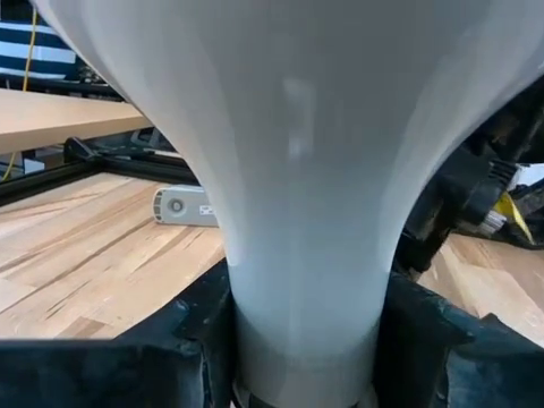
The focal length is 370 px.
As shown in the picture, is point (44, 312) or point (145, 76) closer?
point (145, 76)

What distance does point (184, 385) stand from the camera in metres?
0.052

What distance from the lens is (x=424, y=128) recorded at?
0.184 feet

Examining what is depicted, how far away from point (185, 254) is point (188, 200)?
2.41 inches

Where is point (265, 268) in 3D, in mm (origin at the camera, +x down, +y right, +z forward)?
(12, -1, 68)

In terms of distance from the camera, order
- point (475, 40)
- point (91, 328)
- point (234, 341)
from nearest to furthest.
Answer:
point (475, 40), point (234, 341), point (91, 328)

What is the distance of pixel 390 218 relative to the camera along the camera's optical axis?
6.6 cm

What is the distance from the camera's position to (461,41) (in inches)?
1.88

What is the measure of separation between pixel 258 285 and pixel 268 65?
0.132 ft

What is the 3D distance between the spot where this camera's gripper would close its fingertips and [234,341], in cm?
3.1

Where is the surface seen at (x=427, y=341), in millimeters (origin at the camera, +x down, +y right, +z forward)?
(23, 26, 62)

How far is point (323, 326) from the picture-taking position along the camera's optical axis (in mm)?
71

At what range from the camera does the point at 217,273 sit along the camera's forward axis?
8.8 cm

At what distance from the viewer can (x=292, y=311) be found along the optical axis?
69 millimetres

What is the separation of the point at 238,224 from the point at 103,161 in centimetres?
43.4

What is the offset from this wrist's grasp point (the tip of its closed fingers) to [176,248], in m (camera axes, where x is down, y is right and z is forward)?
(0.015, -0.081, 0.176)

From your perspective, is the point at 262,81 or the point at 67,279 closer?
the point at 262,81

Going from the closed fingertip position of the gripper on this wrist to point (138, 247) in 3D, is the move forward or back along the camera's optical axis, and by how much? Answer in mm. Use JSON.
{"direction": "forward", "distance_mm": 172}

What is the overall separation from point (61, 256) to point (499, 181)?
0.277m

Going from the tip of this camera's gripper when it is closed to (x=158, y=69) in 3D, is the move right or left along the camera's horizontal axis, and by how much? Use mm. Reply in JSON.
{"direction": "left", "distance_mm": 21}

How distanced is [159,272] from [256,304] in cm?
19.7

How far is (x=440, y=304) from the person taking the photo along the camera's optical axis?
0.238 feet

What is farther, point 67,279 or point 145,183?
point 145,183

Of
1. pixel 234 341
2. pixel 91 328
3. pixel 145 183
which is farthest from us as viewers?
pixel 145 183

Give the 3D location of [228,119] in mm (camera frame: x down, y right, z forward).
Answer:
(-12, -6, 53)

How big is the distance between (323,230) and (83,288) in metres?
0.214

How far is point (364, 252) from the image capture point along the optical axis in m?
0.067
